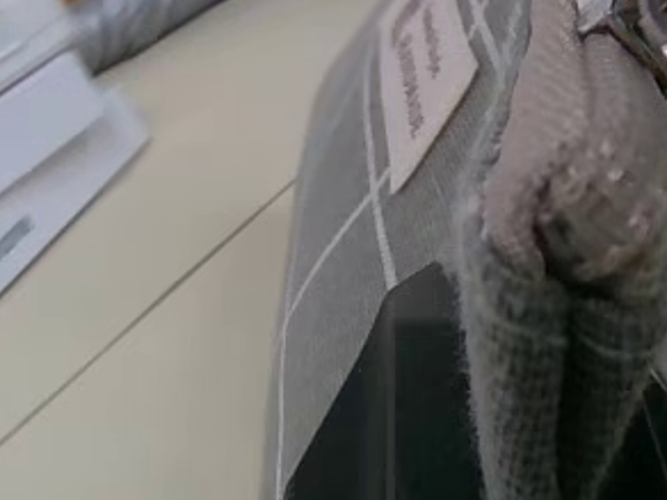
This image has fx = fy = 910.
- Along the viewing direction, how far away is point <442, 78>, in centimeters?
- approximately 13.3 cm
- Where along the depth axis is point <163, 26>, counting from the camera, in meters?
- approximately 0.519 m
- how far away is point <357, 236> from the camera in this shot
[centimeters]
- approximately 13.5 cm
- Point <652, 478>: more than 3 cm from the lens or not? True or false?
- true
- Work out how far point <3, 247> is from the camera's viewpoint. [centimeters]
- approximately 32.5 cm
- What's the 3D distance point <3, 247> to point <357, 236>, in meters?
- approximately 0.224 m
